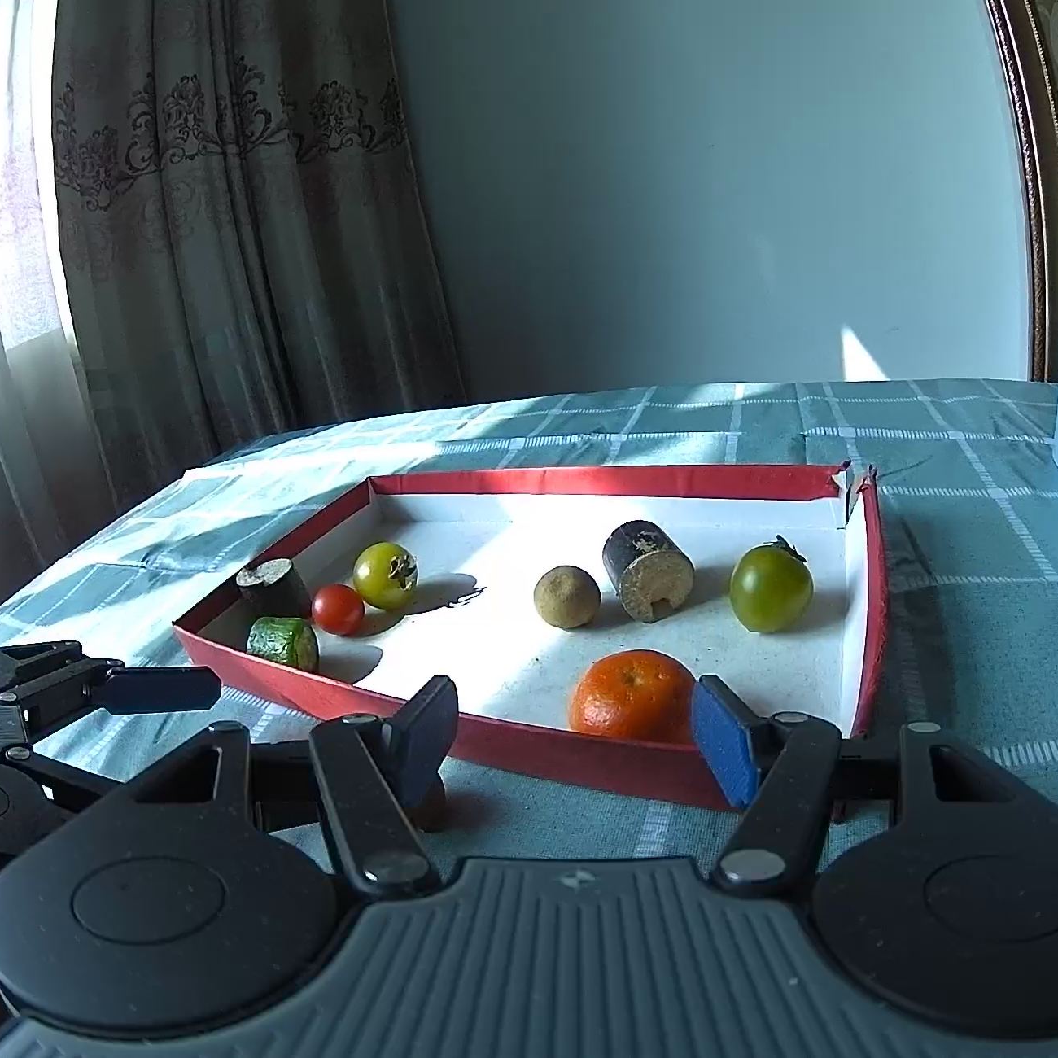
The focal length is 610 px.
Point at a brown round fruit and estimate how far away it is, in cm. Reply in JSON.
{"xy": [566, 596], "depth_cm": 26.0}
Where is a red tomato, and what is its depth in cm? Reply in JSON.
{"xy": [335, 608], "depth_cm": 28.5}
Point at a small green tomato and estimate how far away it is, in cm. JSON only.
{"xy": [769, 578], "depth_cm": 23.1}
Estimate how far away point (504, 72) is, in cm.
98.5
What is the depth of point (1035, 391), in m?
0.47
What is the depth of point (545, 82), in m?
0.96
